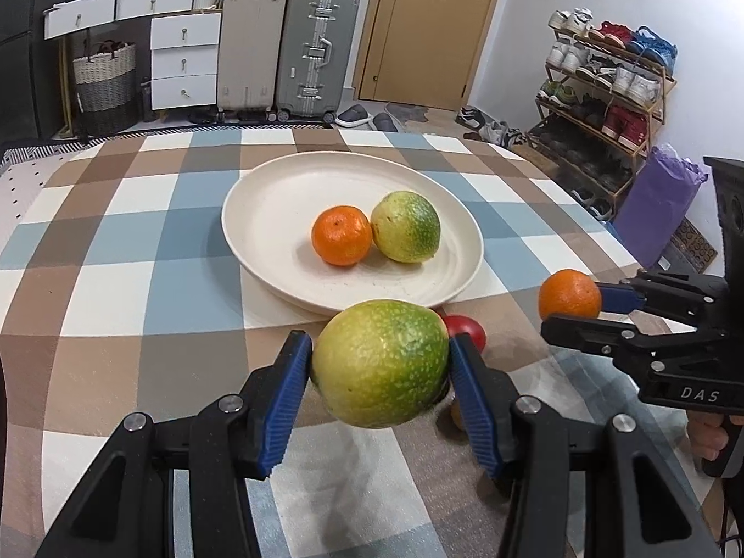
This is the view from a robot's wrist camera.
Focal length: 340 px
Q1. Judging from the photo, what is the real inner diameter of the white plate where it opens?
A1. 19 cm

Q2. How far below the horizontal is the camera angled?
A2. 44 degrees

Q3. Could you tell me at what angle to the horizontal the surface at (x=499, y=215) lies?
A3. 0 degrees

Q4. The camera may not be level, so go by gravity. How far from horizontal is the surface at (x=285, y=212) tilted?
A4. 5 degrees

